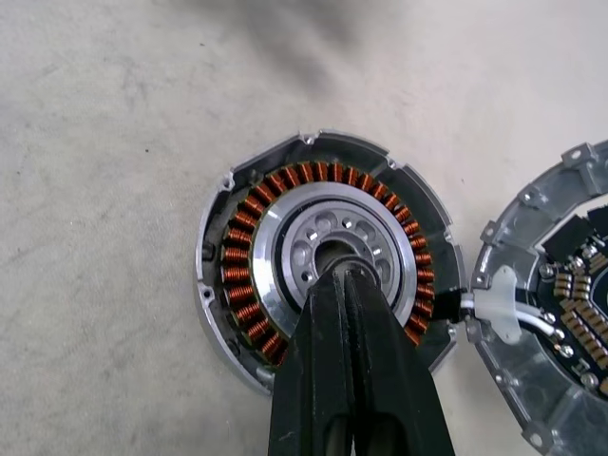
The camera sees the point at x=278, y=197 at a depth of 0.118 m.
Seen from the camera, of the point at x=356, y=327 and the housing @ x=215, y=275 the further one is the housing @ x=215, y=275.
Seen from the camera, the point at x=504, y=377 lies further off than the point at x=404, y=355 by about 0.040 m.
